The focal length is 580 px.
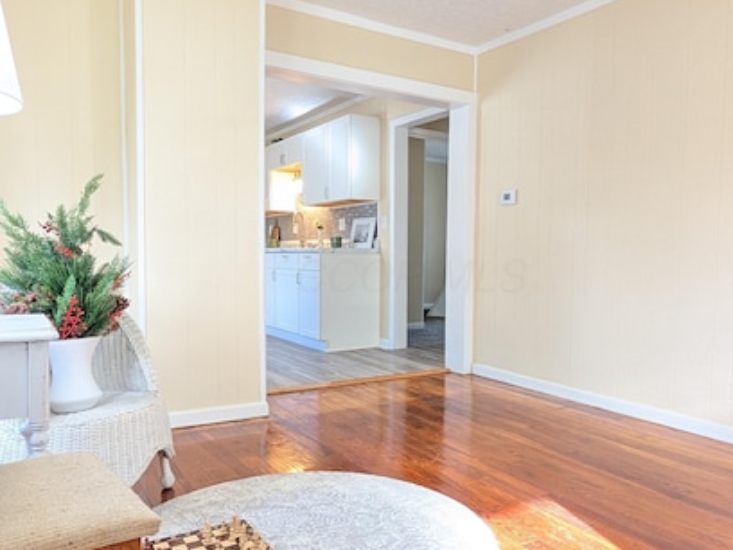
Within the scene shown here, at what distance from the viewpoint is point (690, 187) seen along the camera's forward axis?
2921 mm

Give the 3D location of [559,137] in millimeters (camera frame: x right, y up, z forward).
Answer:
(1255, 889, 3666)

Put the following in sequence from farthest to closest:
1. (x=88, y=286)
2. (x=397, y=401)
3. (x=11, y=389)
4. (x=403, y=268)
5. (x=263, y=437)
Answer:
(x=403, y=268) > (x=397, y=401) > (x=263, y=437) > (x=88, y=286) > (x=11, y=389)

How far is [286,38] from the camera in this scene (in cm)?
363

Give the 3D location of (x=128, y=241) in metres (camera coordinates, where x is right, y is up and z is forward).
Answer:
(-1.25, 0.18, 3.19)

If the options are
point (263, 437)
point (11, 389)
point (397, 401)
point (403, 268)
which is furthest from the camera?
point (403, 268)

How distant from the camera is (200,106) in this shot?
10.2 ft

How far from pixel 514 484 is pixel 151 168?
2287 millimetres

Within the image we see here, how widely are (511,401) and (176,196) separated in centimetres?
229

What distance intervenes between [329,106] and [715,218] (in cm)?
431

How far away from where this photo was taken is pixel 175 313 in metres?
3.10

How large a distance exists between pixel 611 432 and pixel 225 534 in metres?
2.06

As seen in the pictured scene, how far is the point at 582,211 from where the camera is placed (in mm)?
3519

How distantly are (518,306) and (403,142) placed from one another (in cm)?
213

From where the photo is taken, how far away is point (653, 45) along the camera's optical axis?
3098mm

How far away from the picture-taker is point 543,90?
149 inches

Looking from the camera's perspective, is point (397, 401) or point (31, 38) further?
point (397, 401)

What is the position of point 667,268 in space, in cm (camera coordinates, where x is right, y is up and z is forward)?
(164, 3, 304)

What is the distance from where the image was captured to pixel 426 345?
5673mm

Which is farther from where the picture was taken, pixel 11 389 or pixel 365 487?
pixel 365 487

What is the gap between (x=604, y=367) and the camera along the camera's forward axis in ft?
11.1

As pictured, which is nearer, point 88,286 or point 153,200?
point 88,286

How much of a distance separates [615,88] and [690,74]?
17.7 inches
